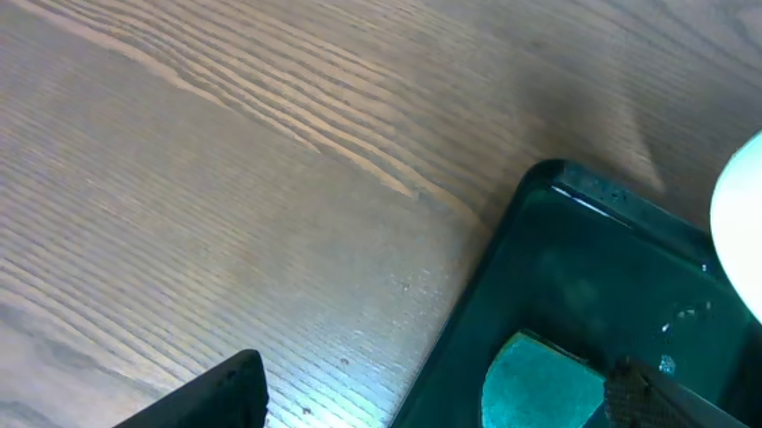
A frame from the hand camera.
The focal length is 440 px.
the green sponge at [543, 396] relative to gripper (mm) = 62 to the right, 132 down, 114 forward
range to the rectangular dark green tray at [570, 272] (mm) = 299
fingertip-to-rectangular dark green tray at [570, 272] lateral offset (mm) = 90 to the right
